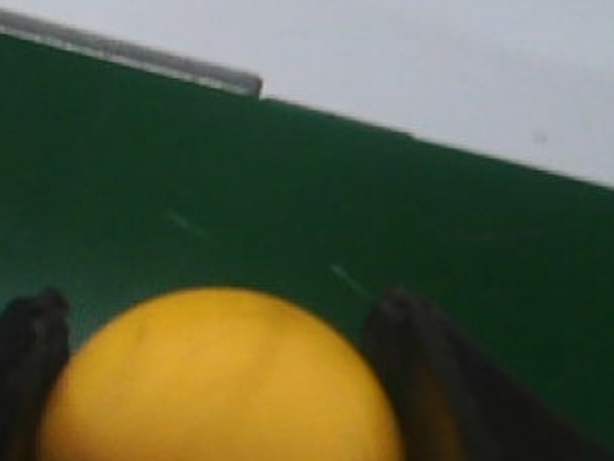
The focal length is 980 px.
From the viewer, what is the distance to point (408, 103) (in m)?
0.283

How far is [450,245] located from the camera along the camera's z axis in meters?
0.194

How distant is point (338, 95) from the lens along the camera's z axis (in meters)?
0.278

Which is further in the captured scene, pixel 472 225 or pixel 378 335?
pixel 472 225

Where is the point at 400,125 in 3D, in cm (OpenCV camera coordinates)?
(2.6, -3.0, 28.0)

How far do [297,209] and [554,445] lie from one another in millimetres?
103

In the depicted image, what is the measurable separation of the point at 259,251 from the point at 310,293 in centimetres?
1.2

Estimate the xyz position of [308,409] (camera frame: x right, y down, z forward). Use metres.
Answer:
(0.000, 0.018, 0.104)

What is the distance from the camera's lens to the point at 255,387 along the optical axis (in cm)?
10.3

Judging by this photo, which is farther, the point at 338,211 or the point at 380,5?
the point at 380,5

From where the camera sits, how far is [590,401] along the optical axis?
0.191 metres

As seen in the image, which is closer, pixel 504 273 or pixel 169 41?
pixel 504 273

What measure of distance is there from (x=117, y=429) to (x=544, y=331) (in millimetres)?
112

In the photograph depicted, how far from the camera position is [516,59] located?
0.298 metres

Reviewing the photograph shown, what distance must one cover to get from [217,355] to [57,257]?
0.076 metres

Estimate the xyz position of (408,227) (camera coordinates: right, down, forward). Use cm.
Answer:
(1.9, -0.1, 19.3)

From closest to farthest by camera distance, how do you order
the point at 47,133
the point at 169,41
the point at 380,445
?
the point at 380,445, the point at 47,133, the point at 169,41

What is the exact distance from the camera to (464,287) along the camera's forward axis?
0.629ft

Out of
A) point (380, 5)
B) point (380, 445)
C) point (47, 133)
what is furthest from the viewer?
point (380, 5)

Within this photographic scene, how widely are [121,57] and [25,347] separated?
9.7 cm

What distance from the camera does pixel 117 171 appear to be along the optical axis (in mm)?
181

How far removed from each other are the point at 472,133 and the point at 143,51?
12.4 cm

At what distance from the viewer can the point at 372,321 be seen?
0.125 m
